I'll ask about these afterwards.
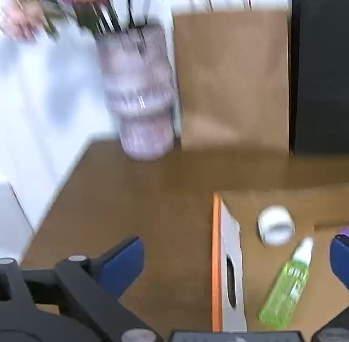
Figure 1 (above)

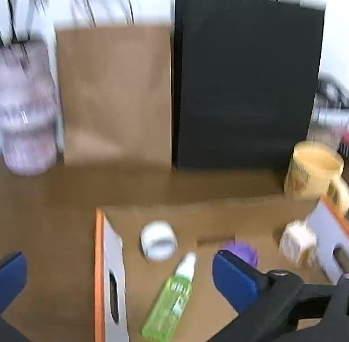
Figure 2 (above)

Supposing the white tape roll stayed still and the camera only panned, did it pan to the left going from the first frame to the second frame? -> No.
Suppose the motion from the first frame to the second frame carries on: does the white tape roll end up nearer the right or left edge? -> Left.
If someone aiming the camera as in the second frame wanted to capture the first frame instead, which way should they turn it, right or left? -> Left.
